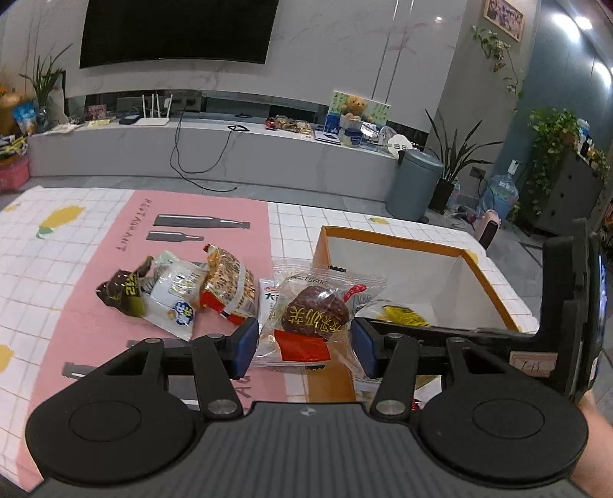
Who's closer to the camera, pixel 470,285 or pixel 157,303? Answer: Pixel 157,303.
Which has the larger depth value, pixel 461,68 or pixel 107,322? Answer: Pixel 461,68.
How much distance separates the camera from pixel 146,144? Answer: 128 centimeters.
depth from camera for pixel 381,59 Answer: 138 centimeters.
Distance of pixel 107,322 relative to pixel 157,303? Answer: 8 centimeters.
